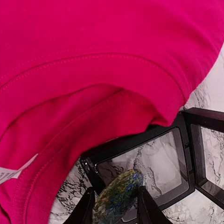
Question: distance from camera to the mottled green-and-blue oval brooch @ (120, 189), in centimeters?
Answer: 7.8 centimeters

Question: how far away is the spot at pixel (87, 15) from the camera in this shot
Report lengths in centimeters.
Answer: 7.8 centimeters

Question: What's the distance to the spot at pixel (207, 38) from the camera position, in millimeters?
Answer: 94 millimeters

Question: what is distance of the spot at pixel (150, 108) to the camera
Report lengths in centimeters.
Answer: 8.8 centimeters

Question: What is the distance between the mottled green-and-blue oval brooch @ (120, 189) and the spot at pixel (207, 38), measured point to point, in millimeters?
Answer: 117 millimeters

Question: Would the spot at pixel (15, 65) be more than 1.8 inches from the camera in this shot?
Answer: yes

